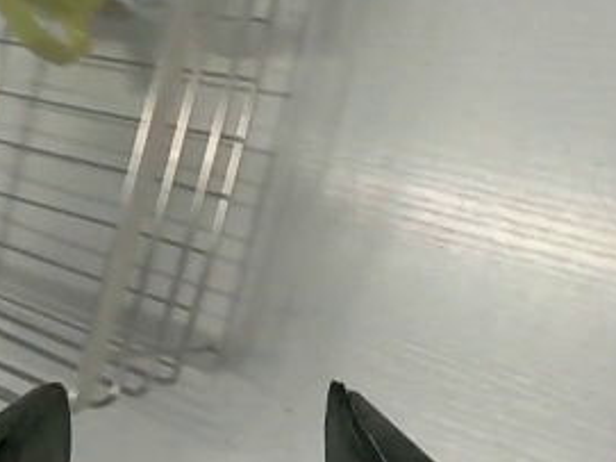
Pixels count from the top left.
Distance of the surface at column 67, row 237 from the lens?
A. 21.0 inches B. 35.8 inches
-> A
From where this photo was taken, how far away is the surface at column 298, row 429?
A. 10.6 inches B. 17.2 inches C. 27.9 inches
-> B
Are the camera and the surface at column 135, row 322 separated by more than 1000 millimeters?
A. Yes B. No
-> B
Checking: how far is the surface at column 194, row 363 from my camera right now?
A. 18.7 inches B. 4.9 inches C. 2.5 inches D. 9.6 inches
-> A
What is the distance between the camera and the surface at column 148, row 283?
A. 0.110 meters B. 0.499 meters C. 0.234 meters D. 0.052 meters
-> B
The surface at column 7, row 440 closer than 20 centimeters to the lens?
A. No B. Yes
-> B
